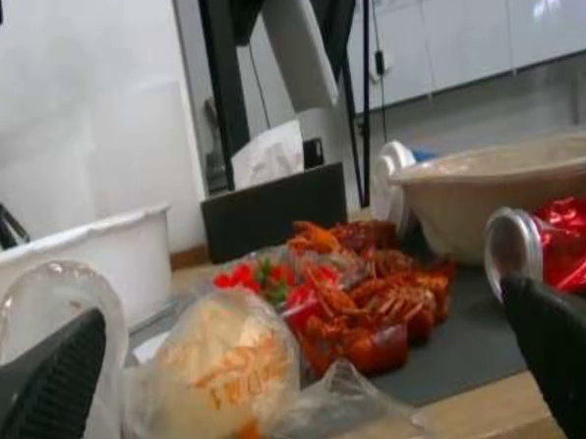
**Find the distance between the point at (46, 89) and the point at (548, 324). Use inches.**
Around 33 inches.

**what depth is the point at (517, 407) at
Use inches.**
Around 9 inches.

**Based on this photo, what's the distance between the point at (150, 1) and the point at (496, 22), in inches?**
Around 97 inches.

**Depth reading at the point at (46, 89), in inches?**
Around 31 inches.

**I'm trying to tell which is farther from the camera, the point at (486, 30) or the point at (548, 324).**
The point at (486, 30).

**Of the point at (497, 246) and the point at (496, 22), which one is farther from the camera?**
The point at (496, 22).

